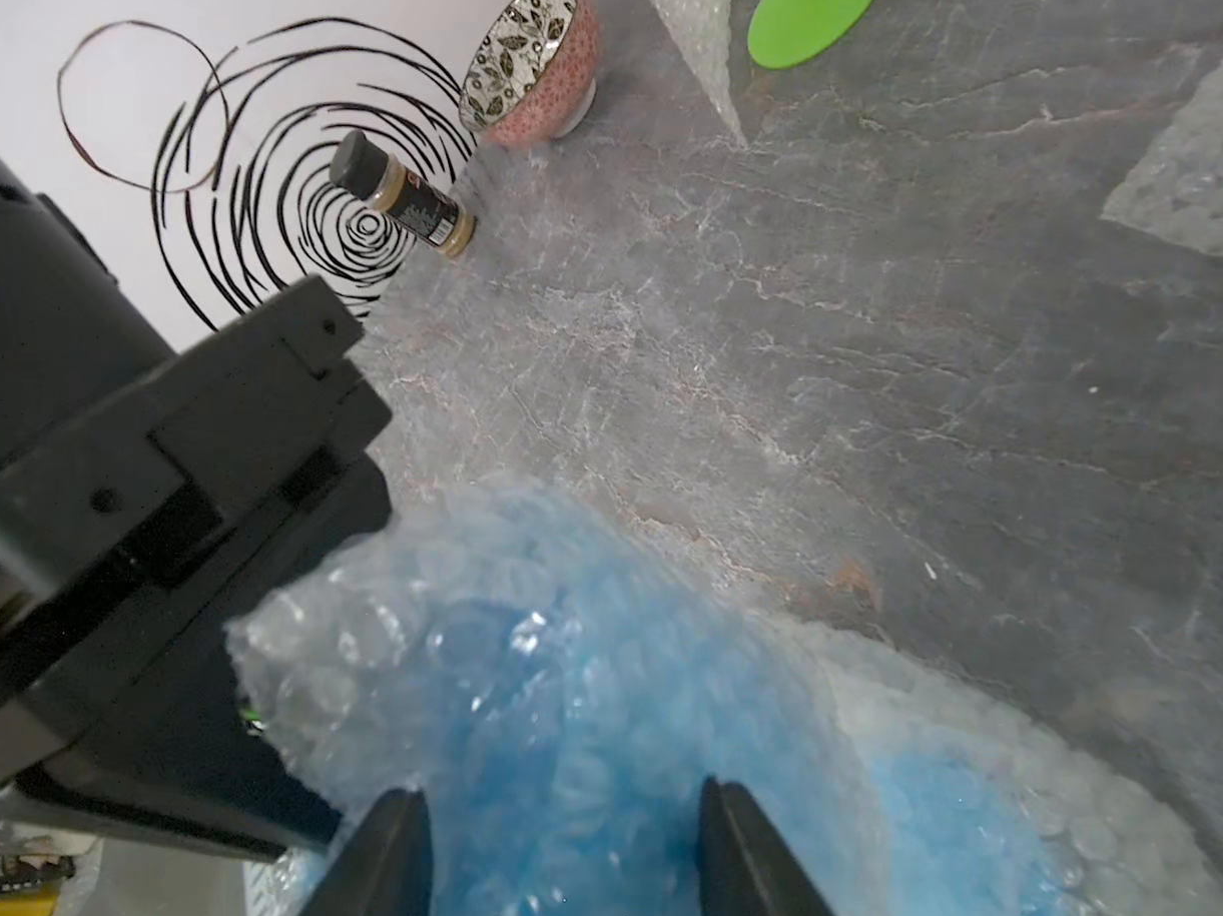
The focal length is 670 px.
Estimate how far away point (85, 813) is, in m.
0.11
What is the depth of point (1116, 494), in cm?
19.7
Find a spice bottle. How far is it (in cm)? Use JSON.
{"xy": [365, 169], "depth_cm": 47.1}
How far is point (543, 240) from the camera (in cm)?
45.7
